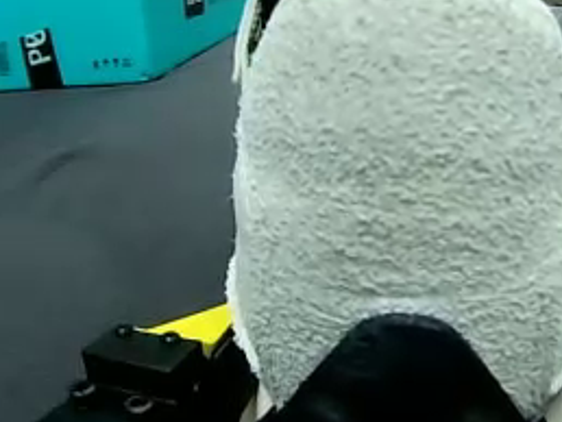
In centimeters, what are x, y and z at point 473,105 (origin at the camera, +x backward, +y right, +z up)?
(-5.8, 2.6, 1.4)

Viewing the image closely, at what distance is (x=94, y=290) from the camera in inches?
7.33

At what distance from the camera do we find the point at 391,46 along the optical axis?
59mm

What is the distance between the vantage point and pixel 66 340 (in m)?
0.162

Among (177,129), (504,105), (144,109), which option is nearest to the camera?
(504,105)

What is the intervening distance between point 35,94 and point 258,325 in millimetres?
514

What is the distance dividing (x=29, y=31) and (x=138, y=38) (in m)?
0.163

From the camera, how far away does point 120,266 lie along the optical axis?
0.199 metres

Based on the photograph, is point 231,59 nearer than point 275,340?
No

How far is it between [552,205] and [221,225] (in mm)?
175

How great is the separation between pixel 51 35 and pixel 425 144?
524 mm

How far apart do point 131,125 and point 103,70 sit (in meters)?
0.156

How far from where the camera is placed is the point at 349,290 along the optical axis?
2.68 inches

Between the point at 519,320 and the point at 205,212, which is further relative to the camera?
the point at 205,212

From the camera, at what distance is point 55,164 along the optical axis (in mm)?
303

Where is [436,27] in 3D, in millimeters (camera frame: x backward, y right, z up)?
(-56, 20, 25)

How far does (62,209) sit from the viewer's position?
0.808ft

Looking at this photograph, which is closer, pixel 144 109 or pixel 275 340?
pixel 275 340

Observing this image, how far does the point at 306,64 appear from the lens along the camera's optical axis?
6.4 centimetres

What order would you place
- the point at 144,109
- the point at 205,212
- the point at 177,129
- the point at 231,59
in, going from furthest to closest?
the point at 231,59, the point at 144,109, the point at 177,129, the point at 205,212

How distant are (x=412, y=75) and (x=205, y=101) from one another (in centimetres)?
34.9

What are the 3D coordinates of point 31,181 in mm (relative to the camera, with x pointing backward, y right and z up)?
(-283, -173, 11)

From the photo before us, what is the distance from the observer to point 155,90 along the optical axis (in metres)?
0.435
